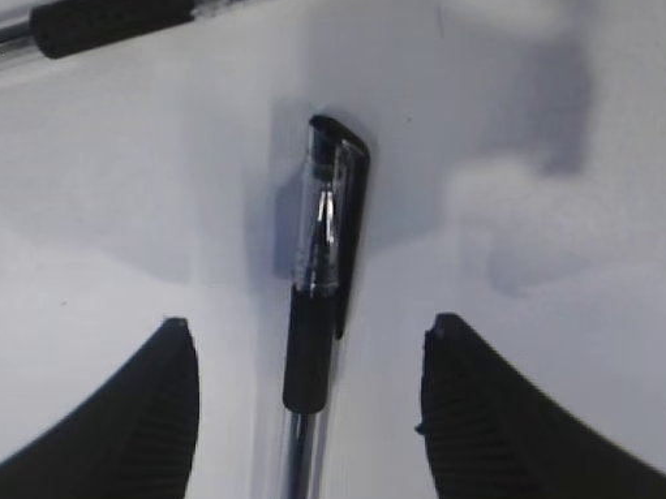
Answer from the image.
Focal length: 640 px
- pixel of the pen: (322, 266)
